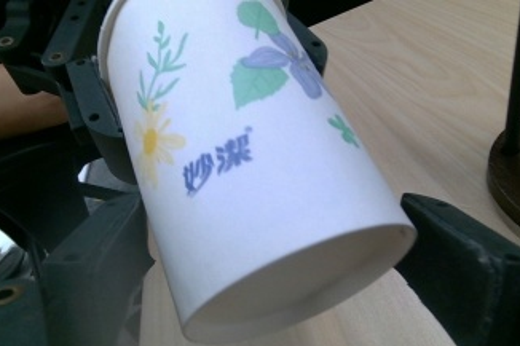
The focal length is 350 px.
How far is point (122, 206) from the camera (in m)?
0.088
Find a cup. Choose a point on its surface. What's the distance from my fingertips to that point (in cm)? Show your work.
Where the fingertips would meet: at (267, 211), depth ≈ 11.2 cm
Cup: at (281, 227), depth ≈ 5.8 cm
Ahead = object depth − fingertip depth = 5.8 − 11.2 = -5.4 cm
Right of the fingertips ≈ -0.2 cm
Down from the fingertips ≈ 0.0 cm
Distance = √(ahead² + right² + down²) = √((-5.4)² + (-0.2)² + 0.0²) = 5.4 cm
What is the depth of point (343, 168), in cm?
6.5
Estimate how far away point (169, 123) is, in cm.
7.3
